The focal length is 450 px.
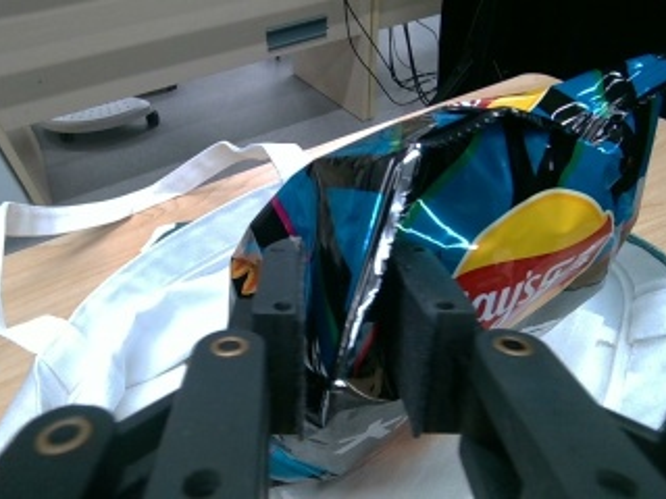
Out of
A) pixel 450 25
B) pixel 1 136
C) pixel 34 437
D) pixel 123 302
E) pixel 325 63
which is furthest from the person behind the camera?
pixel 325 63

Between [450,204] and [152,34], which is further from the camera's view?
[152,34]

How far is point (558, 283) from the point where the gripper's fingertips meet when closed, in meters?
0.06

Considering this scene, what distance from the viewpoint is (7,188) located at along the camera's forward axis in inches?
45.39

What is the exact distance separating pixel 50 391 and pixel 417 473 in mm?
165

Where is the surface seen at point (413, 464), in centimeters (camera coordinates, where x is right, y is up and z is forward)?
(3.4, -9.4, 19.9)

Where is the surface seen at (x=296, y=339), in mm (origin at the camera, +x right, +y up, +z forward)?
(-6, -16, 78)

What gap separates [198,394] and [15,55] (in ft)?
4.32

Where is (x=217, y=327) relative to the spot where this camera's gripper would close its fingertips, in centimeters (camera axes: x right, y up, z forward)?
(-7.0, -4.0, 15.5)

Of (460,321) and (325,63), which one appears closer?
(460,321)

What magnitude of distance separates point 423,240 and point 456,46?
1496mm

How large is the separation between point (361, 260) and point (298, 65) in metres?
2.06

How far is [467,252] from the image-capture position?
10.2cm

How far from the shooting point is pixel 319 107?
5.958 ft

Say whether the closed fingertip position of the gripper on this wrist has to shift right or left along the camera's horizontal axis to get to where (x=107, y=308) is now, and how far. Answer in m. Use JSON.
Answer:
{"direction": "left", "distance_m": 0.125}

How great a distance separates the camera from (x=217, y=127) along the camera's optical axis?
5.623ft

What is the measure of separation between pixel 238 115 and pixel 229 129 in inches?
4.83

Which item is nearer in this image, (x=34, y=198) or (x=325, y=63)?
(x=34, y=198)

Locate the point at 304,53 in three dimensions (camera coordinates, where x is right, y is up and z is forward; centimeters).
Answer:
(-12.2, 82.8, 189.6)

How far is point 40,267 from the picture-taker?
13.85 inches

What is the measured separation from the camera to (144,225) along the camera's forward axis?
1.269 feet

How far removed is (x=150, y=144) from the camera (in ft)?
5.35

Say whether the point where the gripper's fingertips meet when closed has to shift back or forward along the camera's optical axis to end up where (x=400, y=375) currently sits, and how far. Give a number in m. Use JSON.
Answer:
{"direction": "back", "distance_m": 0.024}

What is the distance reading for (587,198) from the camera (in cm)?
11.6

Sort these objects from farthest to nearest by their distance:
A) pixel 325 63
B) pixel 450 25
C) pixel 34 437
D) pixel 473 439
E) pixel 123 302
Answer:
pixel 325 63
pixel 450 25
pixel 123 302
pixel 473 439
pixel 34 437

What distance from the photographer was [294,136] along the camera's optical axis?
1.65 m

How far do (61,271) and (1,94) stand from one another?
1012 millimetres
